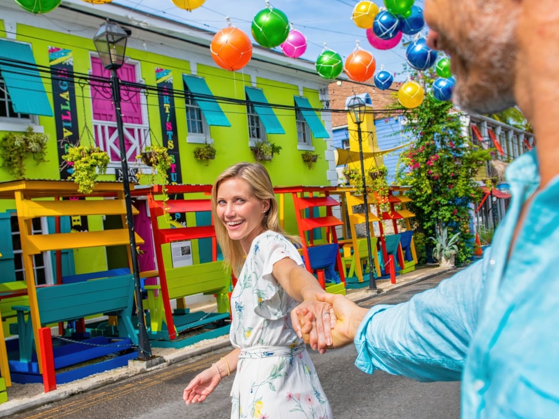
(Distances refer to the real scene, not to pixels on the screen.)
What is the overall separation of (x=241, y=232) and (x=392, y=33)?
812cm

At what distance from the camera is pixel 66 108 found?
12.8 metres

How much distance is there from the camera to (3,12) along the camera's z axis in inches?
466

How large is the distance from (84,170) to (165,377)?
10.6 ft

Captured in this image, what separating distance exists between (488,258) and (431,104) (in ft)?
66.2

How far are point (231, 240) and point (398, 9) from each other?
24.8 feet

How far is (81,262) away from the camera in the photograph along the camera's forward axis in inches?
509

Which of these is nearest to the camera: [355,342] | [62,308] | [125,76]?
[355,342]

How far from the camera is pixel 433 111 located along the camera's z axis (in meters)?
20.1

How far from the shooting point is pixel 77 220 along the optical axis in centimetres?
1292

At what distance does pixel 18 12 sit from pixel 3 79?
61.0 inches

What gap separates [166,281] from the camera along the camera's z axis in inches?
388

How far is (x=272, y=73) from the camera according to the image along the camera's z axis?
62.8 feet

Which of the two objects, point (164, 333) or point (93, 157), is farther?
point (164, 333)

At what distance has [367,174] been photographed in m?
17.8

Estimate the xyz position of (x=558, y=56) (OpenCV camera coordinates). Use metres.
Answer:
(0.38, -0.21, 0.75)

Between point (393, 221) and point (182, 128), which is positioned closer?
point (182, 128)

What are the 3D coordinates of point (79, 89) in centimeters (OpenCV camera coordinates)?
(-476, -286, 1320)

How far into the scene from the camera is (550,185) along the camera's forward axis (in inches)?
28.1

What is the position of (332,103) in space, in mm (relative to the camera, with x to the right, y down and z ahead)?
(3128, -6258, 32738)

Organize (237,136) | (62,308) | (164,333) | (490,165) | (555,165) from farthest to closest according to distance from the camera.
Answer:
(490,165), (237,136), (164,333), (62,308), (555,165)

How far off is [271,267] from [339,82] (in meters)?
18.7

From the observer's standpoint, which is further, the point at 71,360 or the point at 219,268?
the point at 219,268
